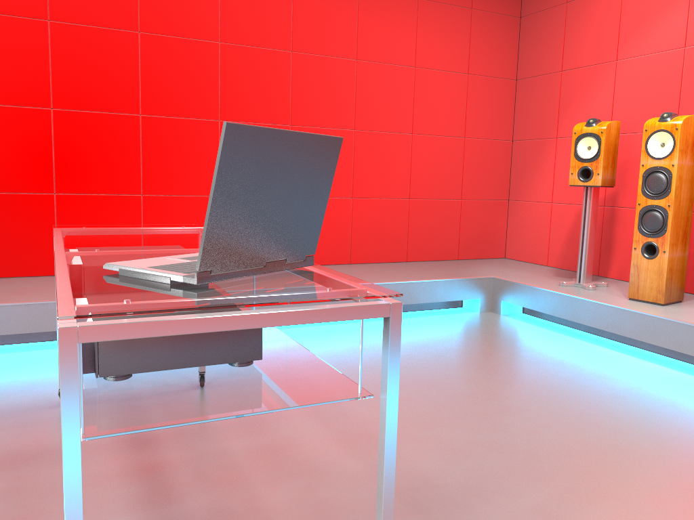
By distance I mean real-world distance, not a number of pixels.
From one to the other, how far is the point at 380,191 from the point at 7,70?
2.54 metres

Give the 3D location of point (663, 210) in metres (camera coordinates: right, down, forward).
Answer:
(1.71, -0.27, 3.26)

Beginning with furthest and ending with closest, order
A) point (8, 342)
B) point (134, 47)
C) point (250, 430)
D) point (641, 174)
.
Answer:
1. point (134, 47)
2. point (641, 174)
3. point (8, 342)
4. point (250, 430)

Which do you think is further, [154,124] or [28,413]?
[154,124]

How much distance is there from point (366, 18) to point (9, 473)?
3.69 metres

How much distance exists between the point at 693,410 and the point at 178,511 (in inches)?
80.0

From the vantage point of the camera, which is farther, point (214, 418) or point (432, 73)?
point (432, 73)

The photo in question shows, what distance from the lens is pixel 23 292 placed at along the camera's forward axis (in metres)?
3.14

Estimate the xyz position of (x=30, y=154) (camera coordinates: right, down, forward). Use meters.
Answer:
(-1.86, -0.62, 3.53)

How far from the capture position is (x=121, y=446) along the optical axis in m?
1.97

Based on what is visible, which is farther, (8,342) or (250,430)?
(8,342)

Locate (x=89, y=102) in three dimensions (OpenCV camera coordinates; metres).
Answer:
(-1.56, -0.95, 3.63)

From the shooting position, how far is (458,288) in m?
4.04

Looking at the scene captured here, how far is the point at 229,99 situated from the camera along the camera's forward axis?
4.00m

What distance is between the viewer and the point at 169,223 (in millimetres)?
3931

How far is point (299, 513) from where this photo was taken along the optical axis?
1603 mm

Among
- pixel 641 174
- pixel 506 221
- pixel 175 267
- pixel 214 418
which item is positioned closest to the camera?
pixel 214 418

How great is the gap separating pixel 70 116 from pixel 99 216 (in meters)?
0.62

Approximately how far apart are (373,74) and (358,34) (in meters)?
0.30

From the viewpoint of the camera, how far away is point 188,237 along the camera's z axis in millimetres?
1913

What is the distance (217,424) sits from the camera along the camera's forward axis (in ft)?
7.10

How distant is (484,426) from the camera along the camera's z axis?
2209 mm

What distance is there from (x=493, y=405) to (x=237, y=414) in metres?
1.62
